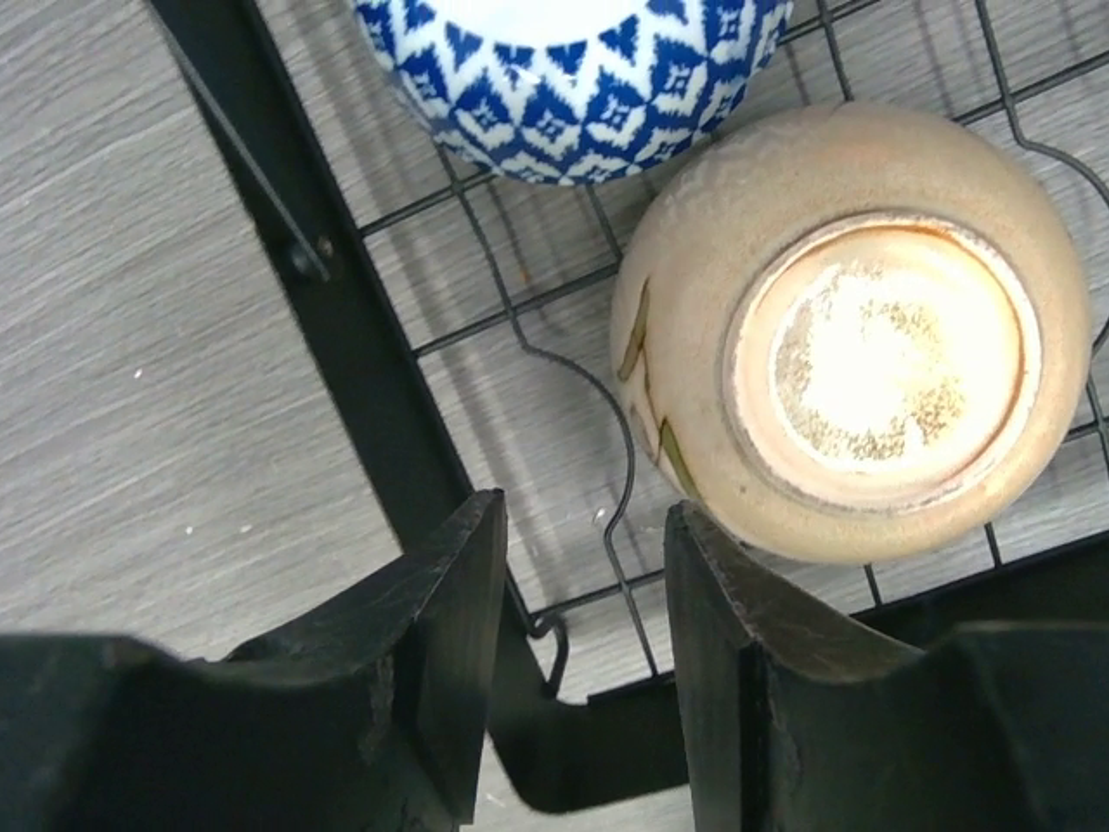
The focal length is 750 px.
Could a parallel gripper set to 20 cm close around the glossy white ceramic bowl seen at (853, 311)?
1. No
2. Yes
2
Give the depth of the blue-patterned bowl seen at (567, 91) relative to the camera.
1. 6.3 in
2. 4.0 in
1
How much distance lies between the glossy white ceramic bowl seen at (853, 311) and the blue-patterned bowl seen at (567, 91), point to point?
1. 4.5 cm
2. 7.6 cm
2
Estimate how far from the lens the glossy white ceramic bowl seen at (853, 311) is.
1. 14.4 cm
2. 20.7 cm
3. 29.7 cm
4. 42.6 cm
1
